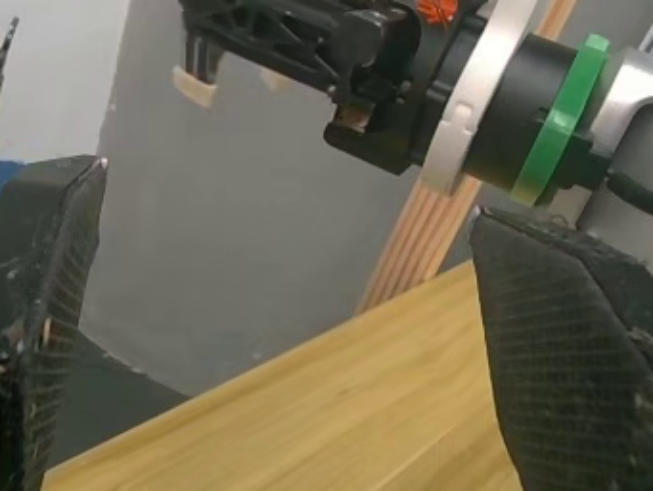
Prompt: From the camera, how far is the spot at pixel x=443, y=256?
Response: 0.651 metres

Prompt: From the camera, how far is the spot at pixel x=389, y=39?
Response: 0.208 metres

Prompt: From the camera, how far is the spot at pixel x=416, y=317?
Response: 0.600 metres

